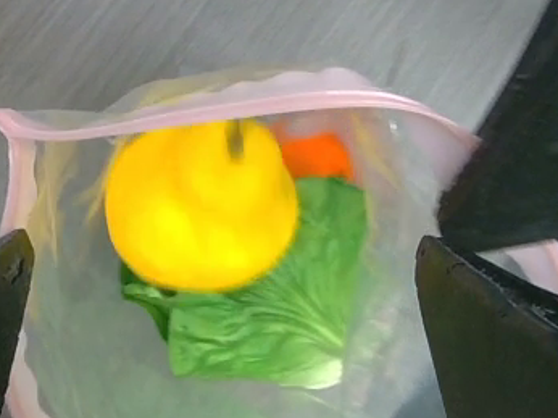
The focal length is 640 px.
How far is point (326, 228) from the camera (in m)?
0.302
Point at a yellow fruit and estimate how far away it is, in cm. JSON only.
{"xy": [199, 204], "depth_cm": 22.7}
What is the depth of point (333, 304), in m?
0.304
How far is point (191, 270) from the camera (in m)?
0.240
